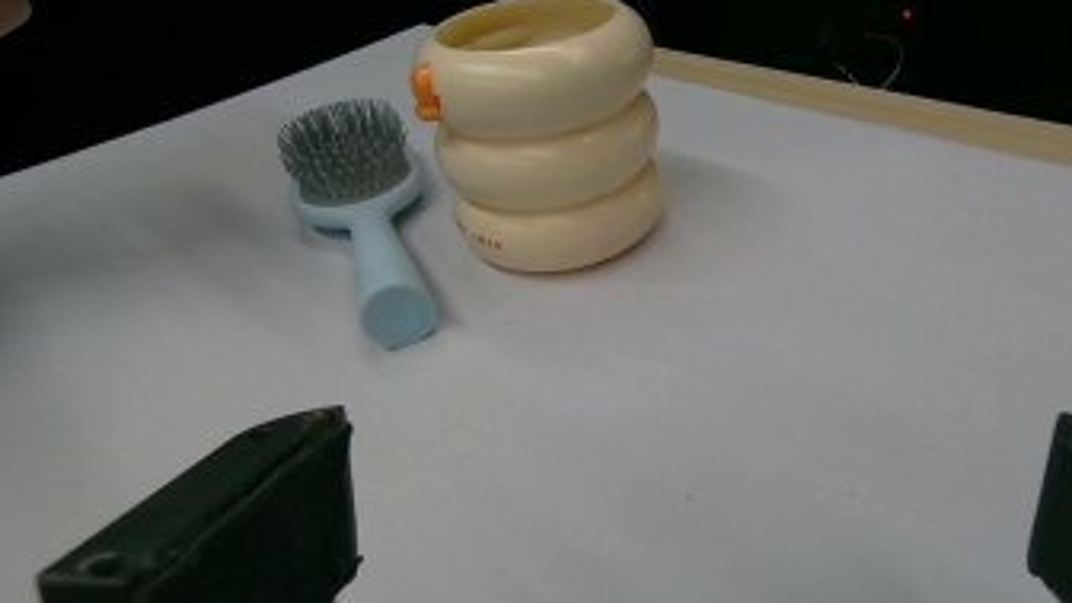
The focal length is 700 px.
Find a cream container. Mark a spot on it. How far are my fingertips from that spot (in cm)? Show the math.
Where the fingertips would meet: pixel (676, 417), depth ~ 11.2 cm
Cream container: pixel (531, 68), depth ~ 25.9 cm
Ahead = object depth - fingertip depth = 25.9 - 11.2 = 14.7 cm
Right of the fingertips ~ -4.2 cm
Down from the fingertips ~ -12.2 cm
Distance = sqrt(ahead**2 + right**2 + down**2) = sqrt(14.7**2 + (-4.2)**2 + (-12.2)**2) = 19.6 cm
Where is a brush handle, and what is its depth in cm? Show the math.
Position in the image: (400, 314)
Edge pixels: (362, 292), (414, 266)
Size in pixels = sqrt((414 - 362)**2 + (292 - 266)**2) = 58 px
True size ~ 2.4 cm
Depth = focal length * true size / size in pixels = 700 * 2.4 / 58 = 29.0 cm
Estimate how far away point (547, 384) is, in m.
0.27
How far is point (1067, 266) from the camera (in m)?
0.29
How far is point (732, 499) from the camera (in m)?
0.22
